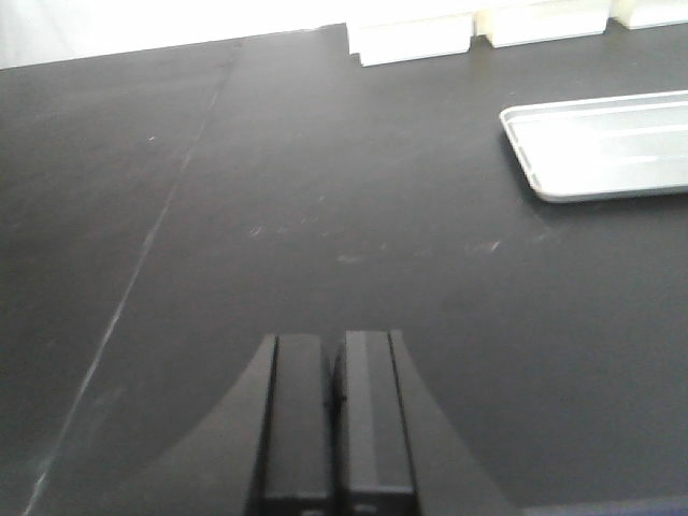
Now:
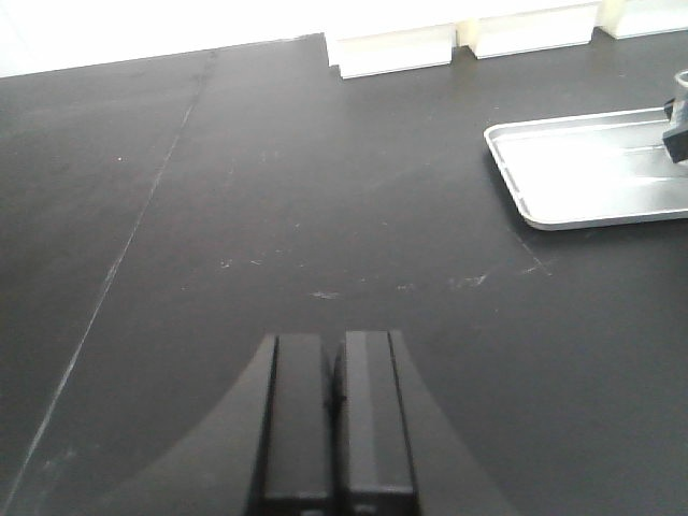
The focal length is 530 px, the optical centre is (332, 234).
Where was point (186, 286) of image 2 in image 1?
[219, 250]
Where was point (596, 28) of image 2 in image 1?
[610, 19]
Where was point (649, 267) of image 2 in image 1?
[652, 235]
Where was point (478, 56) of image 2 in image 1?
[495, 45]
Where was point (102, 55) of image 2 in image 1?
[131, 43]
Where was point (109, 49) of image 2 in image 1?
[137, 38]
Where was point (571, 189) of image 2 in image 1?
[581, 166]
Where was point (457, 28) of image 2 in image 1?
[475, 18]
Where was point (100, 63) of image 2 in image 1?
[129, 52]
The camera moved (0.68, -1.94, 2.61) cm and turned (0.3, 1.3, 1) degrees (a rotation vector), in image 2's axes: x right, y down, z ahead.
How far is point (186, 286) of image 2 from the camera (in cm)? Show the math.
Same point in image 1: (219, 250)
Lens distortion: small
Corrected for the turn = (219, 250) rotated by (-0.3, -1.3, -1) degrees = (207, 255)
Parallax in y = 255 - 286 = -31 px
Pixels from centre = 255 - 234 = 21 px
Depth = (focal length × move down - pixels from centre × move ahead) / parallax = (530 × (-1.94) - 21 × 2.61) / (-31) = (-1028.2 - 54.81) / (-31) = -1083.01 / (-31) = 34.9 cm
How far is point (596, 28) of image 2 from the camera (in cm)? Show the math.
Same point in image 1: (610, 19)
Lens distortion: small
Corrected for the turn = (610, 19) rotated by (-0.3, -1.3, -1) degrees = (591, 20)
Parallax in y = 20 - 28 = -8 px, too small to triangulate
Estimated depth ≈ 62.2 cm
